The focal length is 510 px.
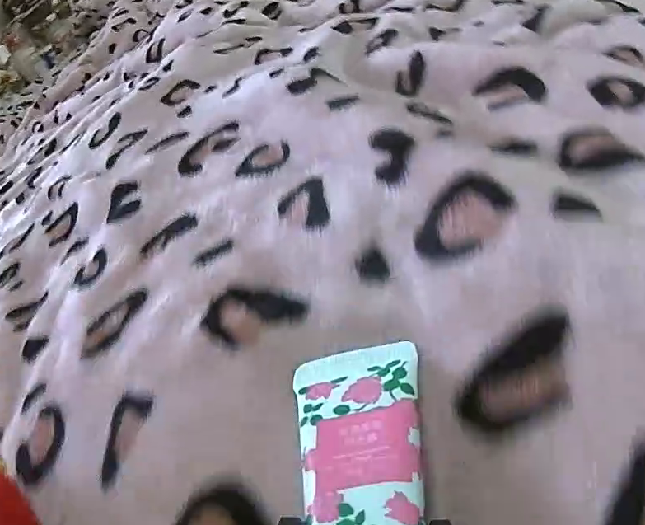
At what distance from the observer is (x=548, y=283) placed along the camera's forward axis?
13.4 centimetres

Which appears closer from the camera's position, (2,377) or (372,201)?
(372,201)

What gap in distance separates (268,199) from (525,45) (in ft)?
0.556

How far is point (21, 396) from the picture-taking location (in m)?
0.199

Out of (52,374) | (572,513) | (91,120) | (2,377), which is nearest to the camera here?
(572,513)

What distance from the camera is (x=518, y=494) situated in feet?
0.332

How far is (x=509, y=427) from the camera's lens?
11.2cm

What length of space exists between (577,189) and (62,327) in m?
0.227

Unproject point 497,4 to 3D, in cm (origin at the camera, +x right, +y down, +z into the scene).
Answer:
(11.4, -19.1, 31.2)

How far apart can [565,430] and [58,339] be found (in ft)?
0.701

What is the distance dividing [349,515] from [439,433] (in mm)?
32

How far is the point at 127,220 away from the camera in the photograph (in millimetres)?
270

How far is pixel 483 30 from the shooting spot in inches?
11.13

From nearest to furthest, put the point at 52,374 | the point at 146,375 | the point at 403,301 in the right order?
the point at 403,301
the point at 146,375
the point at 52,374

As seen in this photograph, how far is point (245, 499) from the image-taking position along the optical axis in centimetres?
12.5

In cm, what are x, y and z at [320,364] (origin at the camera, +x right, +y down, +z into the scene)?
(-0.1, 3.0, 14.5)

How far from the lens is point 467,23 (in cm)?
29.6

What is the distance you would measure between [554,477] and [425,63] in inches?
8.98

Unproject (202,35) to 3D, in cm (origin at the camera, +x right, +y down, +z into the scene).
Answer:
(-11.0, -21.5, 42.8)

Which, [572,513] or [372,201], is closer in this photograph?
[572,513]

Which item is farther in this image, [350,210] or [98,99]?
[98,99]

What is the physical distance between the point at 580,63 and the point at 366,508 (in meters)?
0.232

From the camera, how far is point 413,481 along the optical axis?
0.351ft
